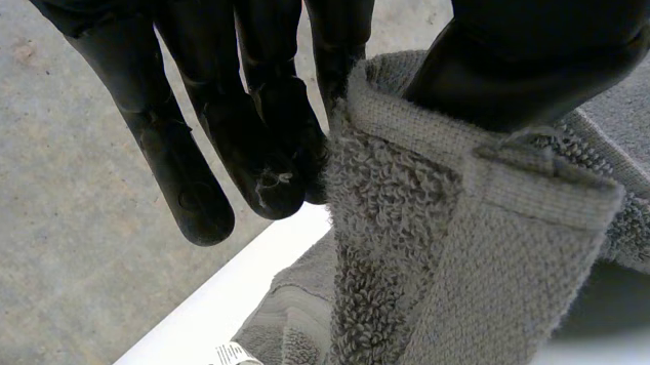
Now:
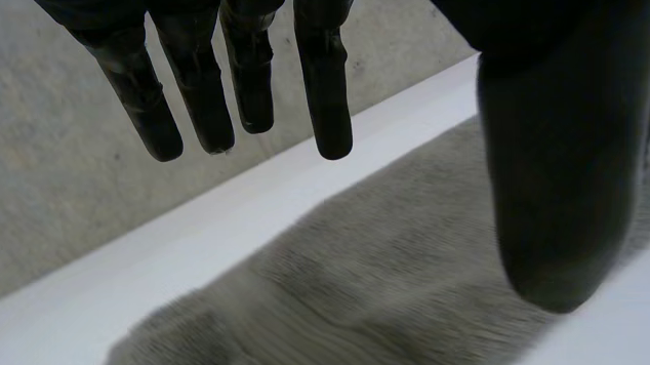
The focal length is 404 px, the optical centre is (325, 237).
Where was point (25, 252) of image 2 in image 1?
[145, 302]
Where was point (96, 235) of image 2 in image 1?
[195, 276]
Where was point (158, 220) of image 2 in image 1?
[241, 253]
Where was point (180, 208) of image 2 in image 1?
[257, 239]
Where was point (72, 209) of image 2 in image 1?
[173, 259]
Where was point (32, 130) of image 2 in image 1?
[134, 202]
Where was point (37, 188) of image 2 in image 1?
[145, 247]
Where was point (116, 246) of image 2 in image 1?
[214, 281]
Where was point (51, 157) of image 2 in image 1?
[151, 220]
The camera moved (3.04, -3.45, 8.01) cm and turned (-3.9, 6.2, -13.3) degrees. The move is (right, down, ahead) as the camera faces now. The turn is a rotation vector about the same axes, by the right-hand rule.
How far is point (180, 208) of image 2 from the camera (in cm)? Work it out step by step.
Same point in image 1: (257, 239)
Lens distortion: small
Without the rotation = (257, 239) rotated by (3.9, -6.2, 13.3) degrees = (216, 190)
Disparity in x = 216 − 180 = 36 px
Pixels from centre = 216 − 325 = -109 px
Depth = (focal length × move right − pixels from centre × move ahead) ÷ disparity = (404 × 3.04 − (-109) × 8.01) ÷ 36 = (1228.16 − (-873.09)) ÷ 36 = 2101.25 ÷ 36 = 58.4 cm
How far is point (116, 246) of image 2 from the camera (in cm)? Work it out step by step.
Same point in image 1: (214, 281)
Lens distortion: small
Without the rotation = (214, 281) rotated by (3.9, -6.2, 13.3) degrees = (162, 222)
Disparity in x = 162 − 116 = 46 px
Pixels from centre = 162 − 325 = -163 px
Depth = (focal length × move right − pixels from centre × move ahead) ÷ disparity = (404 × 3.04 − (-163) × 8.01) ÷ 46 = (1228.16 − (-1305.63)) ÷ 46 = 2533.79 ÷ 46 = 55.1 cm
